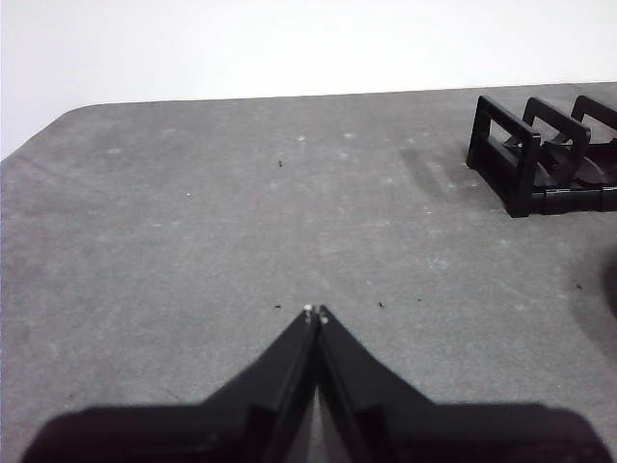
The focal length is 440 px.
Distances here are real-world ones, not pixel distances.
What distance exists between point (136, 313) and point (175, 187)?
0.643ft

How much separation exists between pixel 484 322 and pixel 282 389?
243 millimetres

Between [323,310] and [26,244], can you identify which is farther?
[26,244]

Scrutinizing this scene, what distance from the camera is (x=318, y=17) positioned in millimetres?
688

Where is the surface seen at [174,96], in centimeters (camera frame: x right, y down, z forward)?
(-23.5, -22.5, 73.0)

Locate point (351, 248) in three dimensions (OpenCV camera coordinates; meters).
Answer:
(0.030, 0.014, 0.370)

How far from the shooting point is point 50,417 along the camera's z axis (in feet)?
0.79

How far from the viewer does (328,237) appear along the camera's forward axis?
0.38 m

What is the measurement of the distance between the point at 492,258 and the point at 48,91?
709 millimetres

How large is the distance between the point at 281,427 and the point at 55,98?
794 millimetres

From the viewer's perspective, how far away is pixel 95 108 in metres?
0.71

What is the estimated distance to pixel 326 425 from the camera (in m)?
0.11

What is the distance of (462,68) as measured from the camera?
0.75 metres

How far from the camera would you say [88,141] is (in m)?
0.59

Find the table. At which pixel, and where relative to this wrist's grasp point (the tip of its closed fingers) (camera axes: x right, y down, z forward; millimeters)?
(194,221), offset (-114, -37, 278)

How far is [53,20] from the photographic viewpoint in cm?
65.2

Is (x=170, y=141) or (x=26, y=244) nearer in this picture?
(x=26, y=244)

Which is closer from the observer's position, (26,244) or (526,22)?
(26,244)
